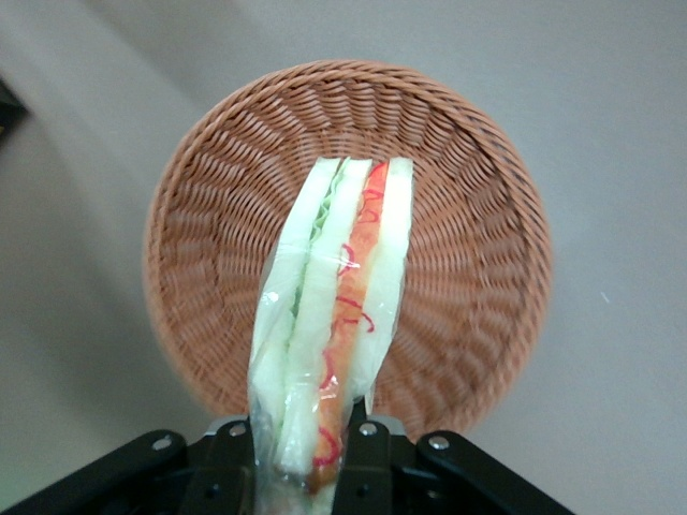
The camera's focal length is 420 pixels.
The point at x=212, y=167 is at a depth of 12.5 inches.
From the point at x=212, y=167 to the point at x=72, y=113 it is 6.1 inches.
Along the camera's viewing axis, the point at x=161, y=58 is 13.6 inches out.
The point at x=61, y=204 lies at roughly 14.7 inches from the camera.
The distance from the camera to the point at x=35, y=188 minus the distance to the point at x=484, y=304 comes out to 2.3 inches.
